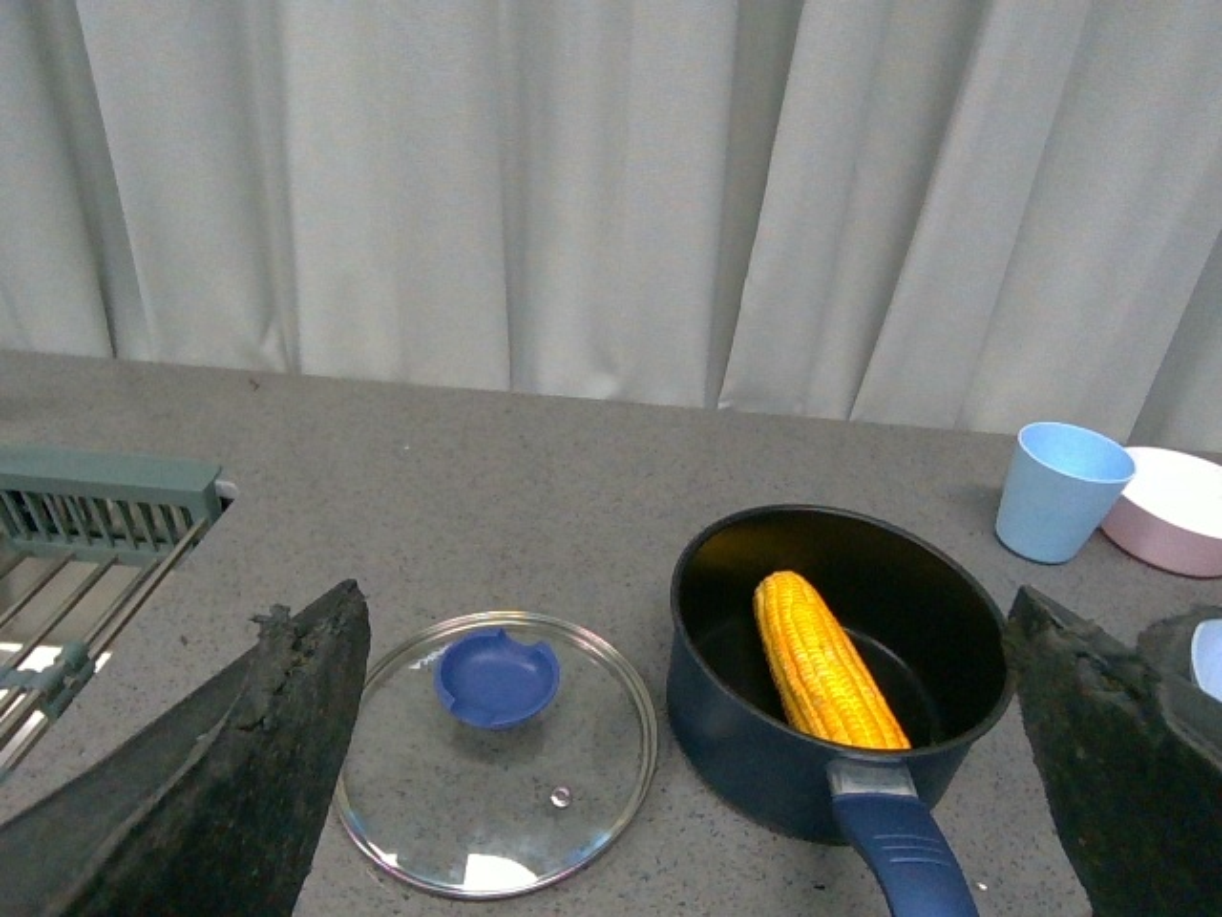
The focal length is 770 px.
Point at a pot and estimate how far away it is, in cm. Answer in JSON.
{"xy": [734, 725], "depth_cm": 34.4}
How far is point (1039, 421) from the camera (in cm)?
70.7
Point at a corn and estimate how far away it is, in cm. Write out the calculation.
Location: (827, 660)
Edge pixels: (780, 695), (856, 651)
Apparent span = √((856 - 780)² + (695 - 651)²) = 88 px
Actual span ≈ 4.5 cm
Distance from the camera = focal length · actual span / apparent span = 770 · 4.5 / 88 = 39.4 cm
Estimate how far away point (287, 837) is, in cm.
7.9
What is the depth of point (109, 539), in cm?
62.1
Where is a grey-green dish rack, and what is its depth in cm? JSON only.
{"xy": [96, 507], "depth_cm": 60.3}
